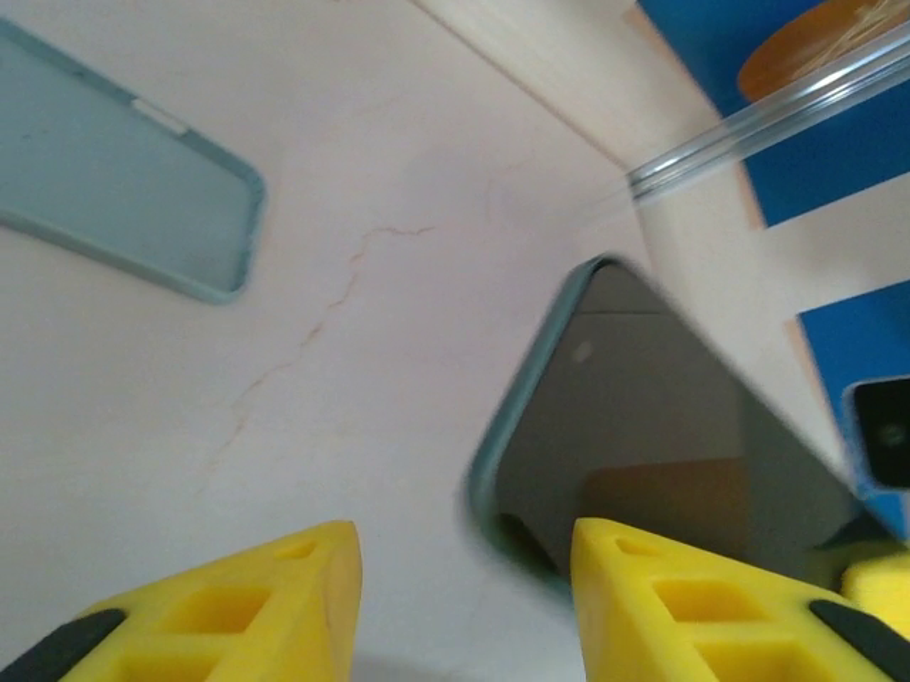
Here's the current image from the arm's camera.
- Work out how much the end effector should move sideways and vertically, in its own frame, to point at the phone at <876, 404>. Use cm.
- Right by 15.6 centimetres, then down by 4.0 centimetres
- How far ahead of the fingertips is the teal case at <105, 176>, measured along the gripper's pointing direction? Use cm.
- Approximately 15.4 centimetres
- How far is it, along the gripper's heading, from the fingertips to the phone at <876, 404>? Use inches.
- Approximately 4.3 inches
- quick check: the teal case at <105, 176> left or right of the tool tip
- Left
